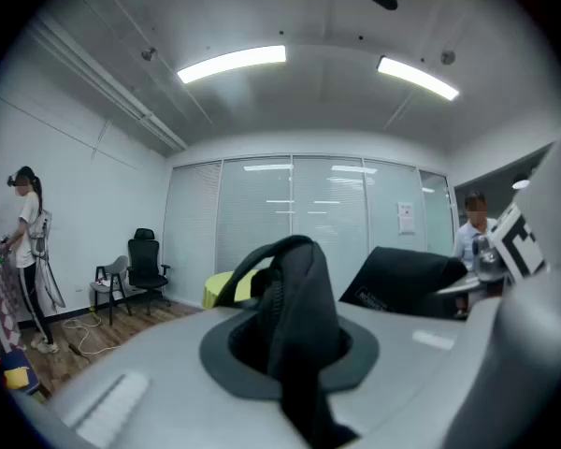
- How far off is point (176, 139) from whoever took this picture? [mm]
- Approx. 1933 millimeters
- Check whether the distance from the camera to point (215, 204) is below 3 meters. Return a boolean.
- True
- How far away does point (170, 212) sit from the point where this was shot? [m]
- Approx. 2.130 meters
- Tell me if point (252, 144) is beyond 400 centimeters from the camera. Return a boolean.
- False
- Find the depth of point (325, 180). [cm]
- Approx. 196.8 centimeters
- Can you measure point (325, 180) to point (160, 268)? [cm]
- Approx. 315.8 centimeters
